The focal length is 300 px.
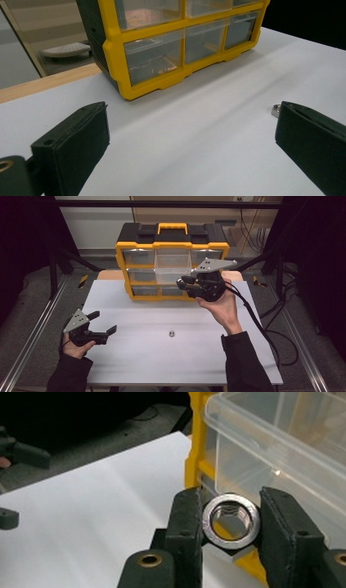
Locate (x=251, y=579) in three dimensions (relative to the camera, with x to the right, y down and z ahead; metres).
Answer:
(0.110, 0.124, 0.406)

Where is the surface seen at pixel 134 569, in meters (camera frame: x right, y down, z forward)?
(-0.008, 0.018, 0.068)

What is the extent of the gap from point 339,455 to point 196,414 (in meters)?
0.202

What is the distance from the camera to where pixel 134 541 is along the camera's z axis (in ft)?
1.508

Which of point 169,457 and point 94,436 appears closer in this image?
point 169,457

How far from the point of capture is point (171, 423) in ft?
6.047

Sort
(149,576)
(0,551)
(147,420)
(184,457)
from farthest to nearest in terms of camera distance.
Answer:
(147,420)
(184,457)
(0,551)
(149,576)

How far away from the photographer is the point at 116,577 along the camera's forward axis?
1.363 ft

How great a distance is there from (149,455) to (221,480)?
0.413 m

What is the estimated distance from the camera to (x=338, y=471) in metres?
0.125

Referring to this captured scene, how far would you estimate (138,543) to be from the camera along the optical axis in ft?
1.502

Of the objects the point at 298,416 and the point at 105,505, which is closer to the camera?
the point at 298,416

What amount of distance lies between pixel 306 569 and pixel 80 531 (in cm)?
44.2

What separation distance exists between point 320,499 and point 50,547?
41.2 cm

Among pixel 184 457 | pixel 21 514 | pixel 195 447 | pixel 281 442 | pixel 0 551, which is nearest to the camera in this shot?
pixel 281 442

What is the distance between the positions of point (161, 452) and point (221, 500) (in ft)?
1.733

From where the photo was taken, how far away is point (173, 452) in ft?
2.061

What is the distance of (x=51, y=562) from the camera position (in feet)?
1.430

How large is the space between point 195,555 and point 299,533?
0.027 meters

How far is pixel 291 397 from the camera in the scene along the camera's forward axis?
0.211 m

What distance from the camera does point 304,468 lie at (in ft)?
0.448

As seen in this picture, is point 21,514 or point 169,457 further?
point 169,457

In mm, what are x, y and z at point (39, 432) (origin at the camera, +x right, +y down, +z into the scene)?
(-599, -259, 1430)
